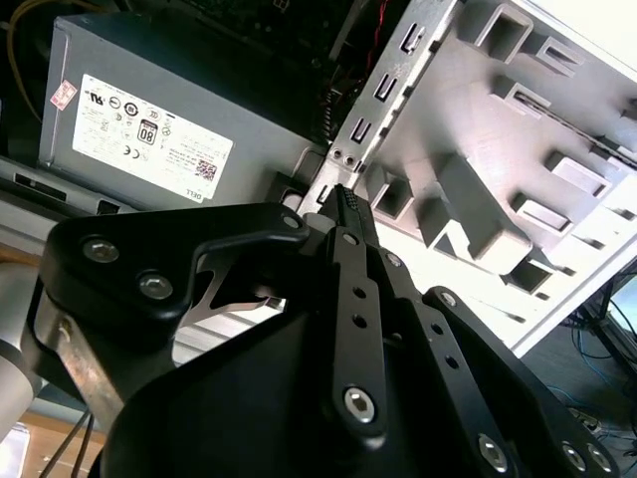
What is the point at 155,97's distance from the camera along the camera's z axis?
193 mm

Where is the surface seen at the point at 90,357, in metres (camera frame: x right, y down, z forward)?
(-0.041, 0.022, 0.070)

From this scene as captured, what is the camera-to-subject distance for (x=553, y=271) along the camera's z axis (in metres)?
0.373

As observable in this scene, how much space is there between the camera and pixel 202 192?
0.219 m

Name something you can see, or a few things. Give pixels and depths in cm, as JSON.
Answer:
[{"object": "grey fixture plate", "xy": [478, 129], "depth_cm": 34.5}, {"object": "grey power supply", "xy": [150, 110], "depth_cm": 19.6}]

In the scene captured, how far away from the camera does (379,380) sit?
2.82 inches

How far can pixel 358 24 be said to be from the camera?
172 millimetres

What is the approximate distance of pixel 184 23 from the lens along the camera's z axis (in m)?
0.291

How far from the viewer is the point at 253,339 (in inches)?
3.10

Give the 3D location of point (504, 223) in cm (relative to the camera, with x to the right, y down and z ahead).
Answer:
(11.7, -0.8, 24.6)

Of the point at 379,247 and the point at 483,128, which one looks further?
the point at 483,128

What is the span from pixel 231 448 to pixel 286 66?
1.013 feet

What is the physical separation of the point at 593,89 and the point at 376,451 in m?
0.372

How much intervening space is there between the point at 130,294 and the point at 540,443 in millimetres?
86

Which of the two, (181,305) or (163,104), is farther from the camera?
(163,104)

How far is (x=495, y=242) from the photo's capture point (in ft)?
0.796

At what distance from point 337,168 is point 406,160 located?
0.615 ft

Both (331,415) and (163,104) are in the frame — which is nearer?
(331,415)
